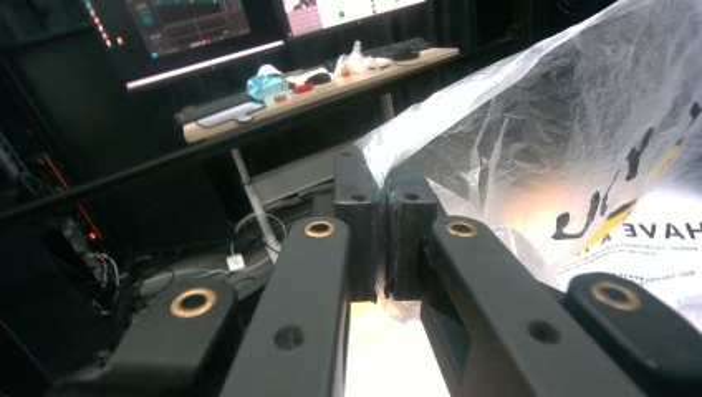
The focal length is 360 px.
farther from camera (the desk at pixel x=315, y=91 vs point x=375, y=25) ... point x=375, y=25
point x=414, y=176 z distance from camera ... 0.10 meters
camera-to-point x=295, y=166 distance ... 1.68 meters
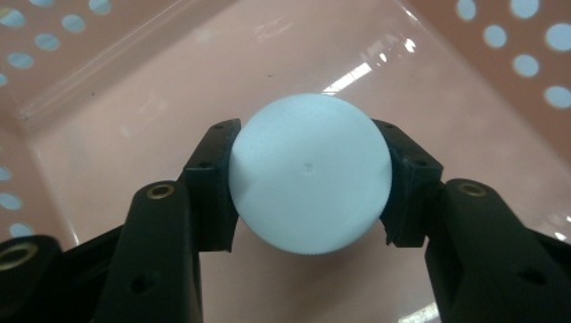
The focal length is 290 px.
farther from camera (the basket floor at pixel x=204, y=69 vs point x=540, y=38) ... the basket floor at pixel x=204, y=69
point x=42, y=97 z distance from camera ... 0.15 meters
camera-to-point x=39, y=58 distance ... 0.14 meters
